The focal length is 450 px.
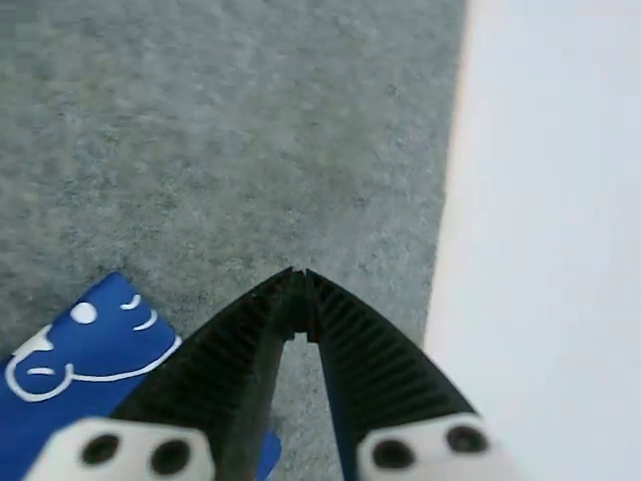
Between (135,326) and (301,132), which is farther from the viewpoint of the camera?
(301,132)

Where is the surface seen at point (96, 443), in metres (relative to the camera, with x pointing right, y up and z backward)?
(-0.036, -0.034, -0.075)

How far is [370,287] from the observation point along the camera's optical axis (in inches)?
15.17

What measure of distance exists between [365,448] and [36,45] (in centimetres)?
24.7

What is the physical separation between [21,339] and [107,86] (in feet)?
0.458

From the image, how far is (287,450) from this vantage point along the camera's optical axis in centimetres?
34.7

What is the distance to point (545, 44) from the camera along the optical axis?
38.0 cm

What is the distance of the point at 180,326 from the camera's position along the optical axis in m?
0.285

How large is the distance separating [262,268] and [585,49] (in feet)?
0.990

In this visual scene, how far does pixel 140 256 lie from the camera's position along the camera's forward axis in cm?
26.6

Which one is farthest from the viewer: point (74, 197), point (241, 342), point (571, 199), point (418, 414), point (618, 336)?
point (571, 199)

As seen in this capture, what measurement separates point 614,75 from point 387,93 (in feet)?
0.547

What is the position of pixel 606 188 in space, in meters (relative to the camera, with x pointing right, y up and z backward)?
(0.212, 0.033, -0.331)

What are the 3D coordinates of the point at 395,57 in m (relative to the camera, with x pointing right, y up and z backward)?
(0.066, 0.146, -0.378)

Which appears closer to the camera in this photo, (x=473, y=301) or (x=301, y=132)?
(x=301, y=132)

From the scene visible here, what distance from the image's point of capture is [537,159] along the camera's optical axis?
0.374 m

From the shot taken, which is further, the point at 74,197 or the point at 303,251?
the point at 303,251

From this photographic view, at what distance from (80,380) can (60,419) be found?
0.021m

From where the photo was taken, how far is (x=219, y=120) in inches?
11.37

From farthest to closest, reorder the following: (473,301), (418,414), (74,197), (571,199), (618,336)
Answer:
1. (473,301)
2. (571,199)
3. (618,336)
4. (74,197)
5. (418,414)

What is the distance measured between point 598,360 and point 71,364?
13.33 inches

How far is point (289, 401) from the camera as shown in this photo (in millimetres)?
344

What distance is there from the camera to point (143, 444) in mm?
73
